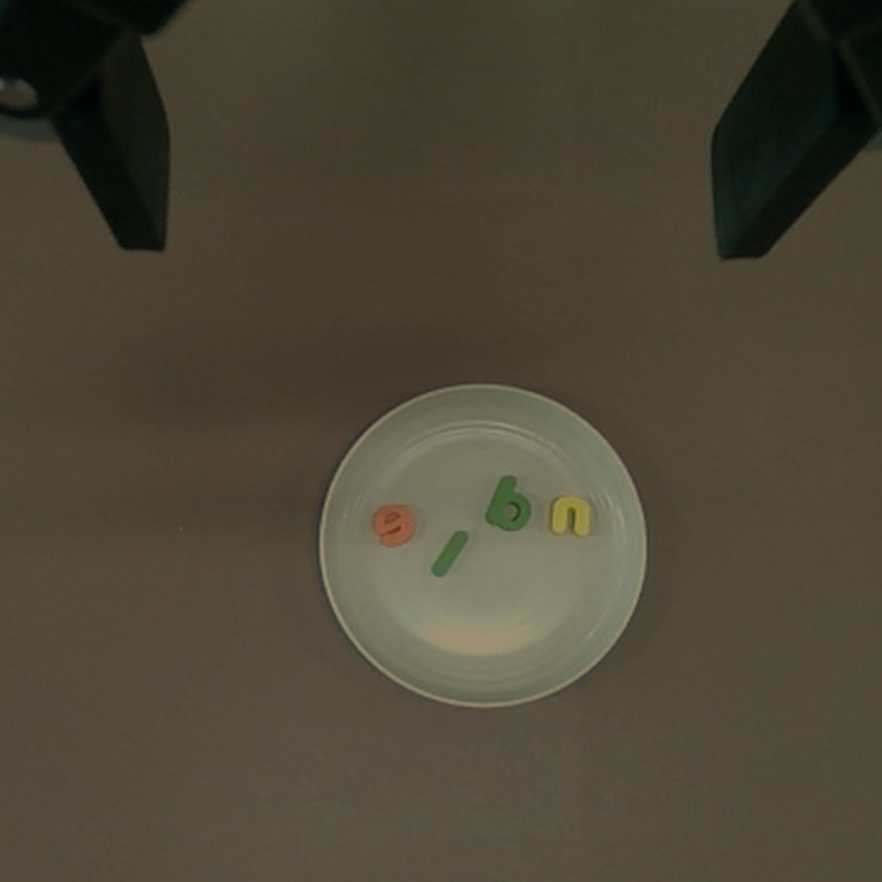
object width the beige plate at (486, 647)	20.0 cm
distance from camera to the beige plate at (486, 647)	57.8 cm
